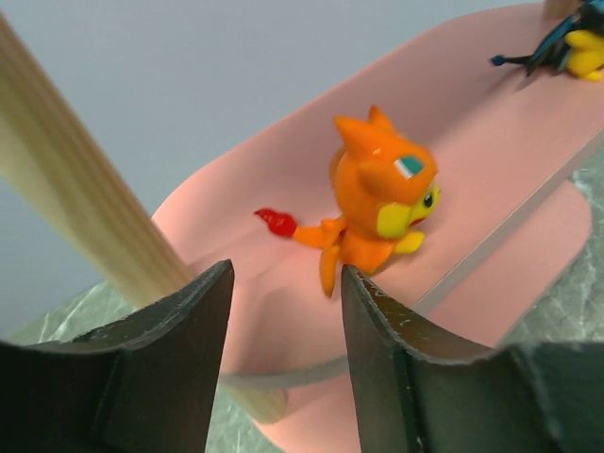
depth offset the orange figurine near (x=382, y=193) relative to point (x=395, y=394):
0.071 m
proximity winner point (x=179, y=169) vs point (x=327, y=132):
point (x=327, y=132)
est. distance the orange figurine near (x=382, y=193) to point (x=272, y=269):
0.070 m
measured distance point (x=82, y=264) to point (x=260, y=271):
0.399 m
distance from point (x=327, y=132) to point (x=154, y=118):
0.261 m
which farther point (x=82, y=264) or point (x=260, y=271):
point (x=82, y=264)
